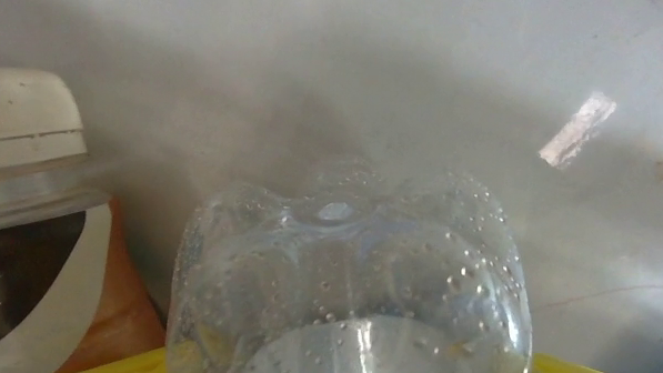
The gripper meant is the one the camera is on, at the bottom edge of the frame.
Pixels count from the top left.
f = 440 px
What left-right and up-down translation of the end effector aligns it with the brown-labelled bottle located at x=34, y=233, leaving depth alone? Measure in centimetres. Answer in JSON. Count right and down as positive.
=> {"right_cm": -5.9, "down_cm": -3.2}
Estimate how far from the lens the brown-labelled bottle located at x=34, y=233 is. Measure in centimetres. Answer in JSON.
=> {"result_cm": 8.1}
